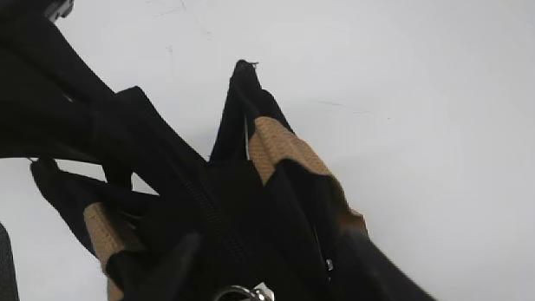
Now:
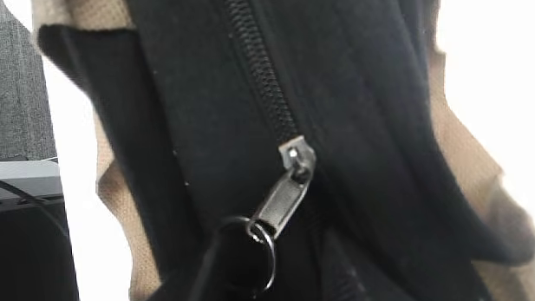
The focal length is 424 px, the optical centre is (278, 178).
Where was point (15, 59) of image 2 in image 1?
out of view
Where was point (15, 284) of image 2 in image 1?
out of view
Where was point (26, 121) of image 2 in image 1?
out of view
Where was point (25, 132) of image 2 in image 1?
out of view
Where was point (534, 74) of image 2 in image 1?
[427, 200]
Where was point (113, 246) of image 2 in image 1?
out of view
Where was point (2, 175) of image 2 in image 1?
out of view
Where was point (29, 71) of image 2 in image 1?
out of view
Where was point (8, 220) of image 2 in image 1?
out of view
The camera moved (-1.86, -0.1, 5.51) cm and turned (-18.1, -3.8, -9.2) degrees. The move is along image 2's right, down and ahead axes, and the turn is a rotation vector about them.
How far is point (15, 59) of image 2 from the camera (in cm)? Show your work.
In image 1: out of view, so can't triangulate
Estimated depth ≈ 121.9 cm
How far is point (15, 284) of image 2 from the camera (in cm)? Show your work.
In image 1: out of view, so can't triangulate
Estimated depth ≈ 46.5 cm
